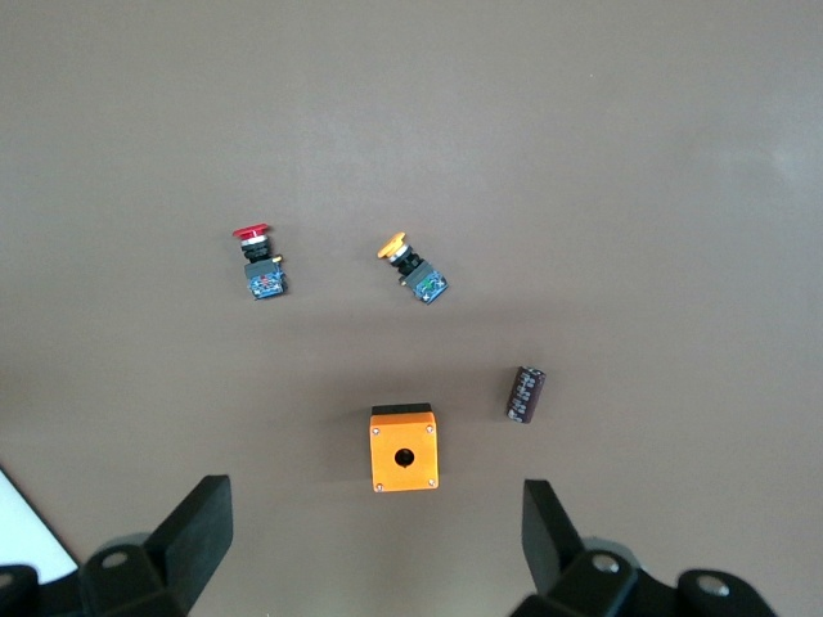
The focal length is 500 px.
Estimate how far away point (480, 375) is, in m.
0.597
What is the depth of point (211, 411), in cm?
58.7
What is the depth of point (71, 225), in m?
0.542
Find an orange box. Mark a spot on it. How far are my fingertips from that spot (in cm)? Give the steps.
Where the fingertips would meet: at (381, 491), depth ≈ 16.4 cm
Orange box: at (401, 429), depth ≈ 54.1 cm
Ahead = object depth − fingertip depth = 54.1 − 16.4 = 37.7 cm
Right of the fingertips ≈ -0.3 cm
Down from the fingertips ≈ 7.0 cm
Distance = √(ahead² + right² + down²) = √(37.7² + (-0.3)² + 7.0²) = 38.3 cm
